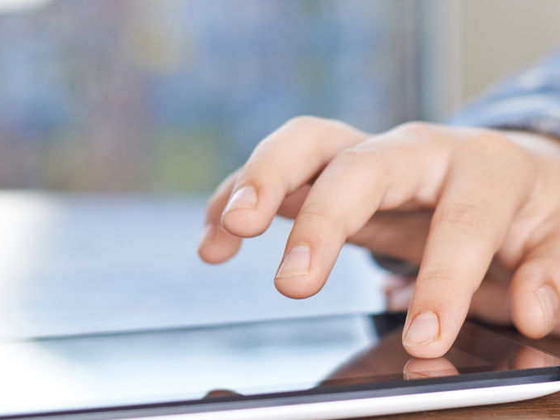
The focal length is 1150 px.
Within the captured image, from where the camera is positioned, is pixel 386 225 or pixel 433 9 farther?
pixel 433 9

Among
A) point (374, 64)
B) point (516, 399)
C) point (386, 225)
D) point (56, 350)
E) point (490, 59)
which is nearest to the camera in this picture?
point (516, 399)

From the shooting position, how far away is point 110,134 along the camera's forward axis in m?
1.83

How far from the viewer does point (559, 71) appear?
71 cm

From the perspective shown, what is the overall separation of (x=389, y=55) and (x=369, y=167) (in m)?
1.18

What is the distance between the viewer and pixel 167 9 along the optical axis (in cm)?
178

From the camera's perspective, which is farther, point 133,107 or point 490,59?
point 133,107

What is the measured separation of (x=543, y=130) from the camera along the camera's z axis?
1.87 feet

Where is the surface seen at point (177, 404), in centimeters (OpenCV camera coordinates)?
(-3, 6, 34)

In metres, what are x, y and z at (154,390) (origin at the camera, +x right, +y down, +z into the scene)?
(-0.04, 0.06, 0.37)

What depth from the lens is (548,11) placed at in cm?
130

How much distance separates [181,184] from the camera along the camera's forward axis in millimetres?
1837

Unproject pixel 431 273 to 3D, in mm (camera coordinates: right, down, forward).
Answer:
(54, 23, 409)

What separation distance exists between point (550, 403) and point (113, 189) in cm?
153

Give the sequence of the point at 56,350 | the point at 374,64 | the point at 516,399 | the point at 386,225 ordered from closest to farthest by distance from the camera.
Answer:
1. the point at 516,399
2. the point at 56,350
3. the point at 386,225
4. the point at 374,64

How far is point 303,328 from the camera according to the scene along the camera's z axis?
47 cm

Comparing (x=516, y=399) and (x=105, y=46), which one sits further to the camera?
(x=105, y=46)

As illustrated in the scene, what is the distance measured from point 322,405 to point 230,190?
0.17 metres

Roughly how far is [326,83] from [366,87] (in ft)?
0.26

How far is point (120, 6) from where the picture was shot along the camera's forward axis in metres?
1.79

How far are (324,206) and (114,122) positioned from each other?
1429 millimetres

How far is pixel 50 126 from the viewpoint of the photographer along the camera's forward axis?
6.03 ft

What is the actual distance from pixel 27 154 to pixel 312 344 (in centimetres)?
148
